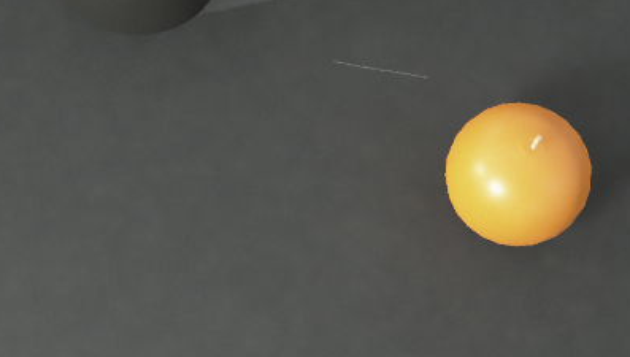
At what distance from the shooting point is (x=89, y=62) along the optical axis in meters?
0.72

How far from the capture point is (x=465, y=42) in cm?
74.7

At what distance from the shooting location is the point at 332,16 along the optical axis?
2.445ft

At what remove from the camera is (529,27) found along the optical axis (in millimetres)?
754

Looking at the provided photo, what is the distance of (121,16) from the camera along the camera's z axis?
2.327 feet

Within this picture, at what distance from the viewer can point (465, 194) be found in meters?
0.66

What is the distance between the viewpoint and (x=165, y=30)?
2.392 feet

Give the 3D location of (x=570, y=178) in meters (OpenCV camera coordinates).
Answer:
(0.120, 0.000, 0.655)

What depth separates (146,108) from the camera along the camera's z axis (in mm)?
713

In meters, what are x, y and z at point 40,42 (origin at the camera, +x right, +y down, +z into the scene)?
(-0.144, -0.072, 0.722)

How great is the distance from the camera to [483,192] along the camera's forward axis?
656 millimetres

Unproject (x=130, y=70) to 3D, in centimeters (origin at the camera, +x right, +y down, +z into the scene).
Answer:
(-9.6, -5.6, 72.0)
